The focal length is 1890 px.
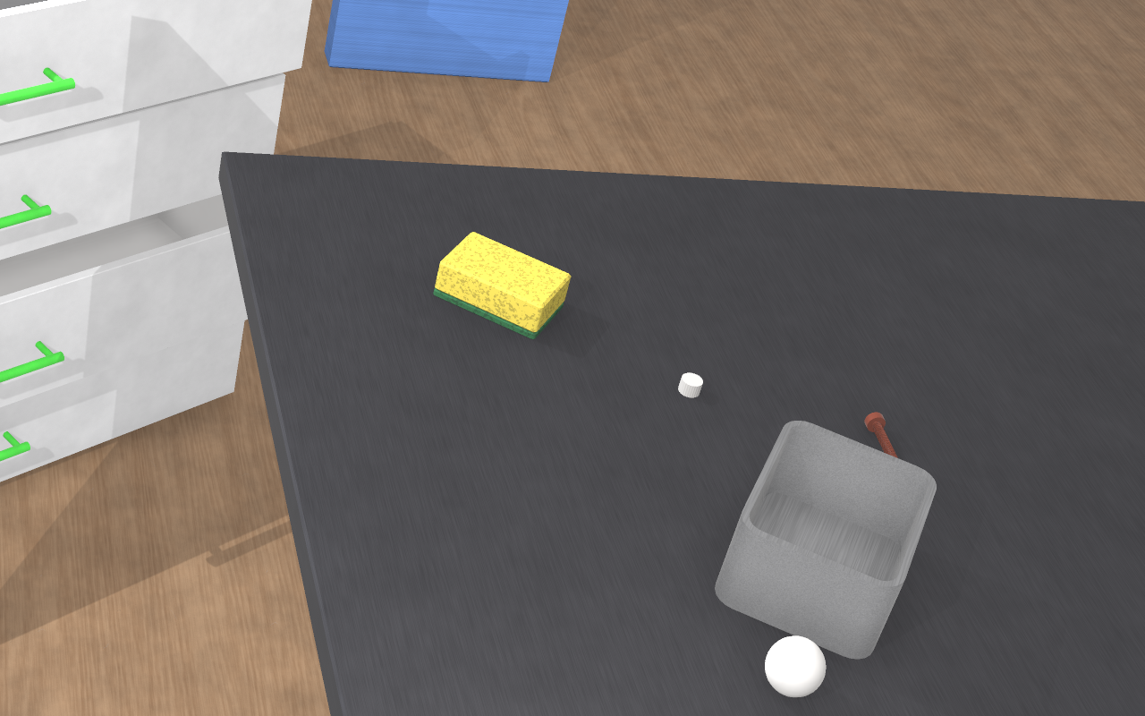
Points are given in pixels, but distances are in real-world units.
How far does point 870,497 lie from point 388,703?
41.4cm

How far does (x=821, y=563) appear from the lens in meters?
1.252

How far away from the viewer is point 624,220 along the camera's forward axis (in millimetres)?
1675

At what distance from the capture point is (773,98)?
3.531 metres

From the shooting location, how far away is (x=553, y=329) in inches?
59.70

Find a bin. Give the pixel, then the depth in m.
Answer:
[835,522], 1.395 m

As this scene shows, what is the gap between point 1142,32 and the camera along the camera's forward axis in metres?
4.194

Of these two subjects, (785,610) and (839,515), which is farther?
(839,515)

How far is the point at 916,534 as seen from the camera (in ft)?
4.255

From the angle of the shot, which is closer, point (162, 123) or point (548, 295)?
point (548, 295)

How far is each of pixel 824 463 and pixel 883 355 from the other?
24.0cm

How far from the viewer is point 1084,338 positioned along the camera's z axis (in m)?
1.690

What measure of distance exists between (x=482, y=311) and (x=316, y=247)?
0.149 meters

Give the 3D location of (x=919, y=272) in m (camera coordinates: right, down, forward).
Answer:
(0.315, -0.078, 1.718)

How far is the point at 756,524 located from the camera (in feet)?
4.503

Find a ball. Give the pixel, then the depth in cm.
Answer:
(795, 666), 121.7 cm

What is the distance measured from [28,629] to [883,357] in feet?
3.410

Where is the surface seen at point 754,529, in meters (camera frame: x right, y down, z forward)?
(0.122, 0.115, 1.262)

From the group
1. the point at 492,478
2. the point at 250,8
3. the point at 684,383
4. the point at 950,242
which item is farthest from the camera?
the point at 250,8
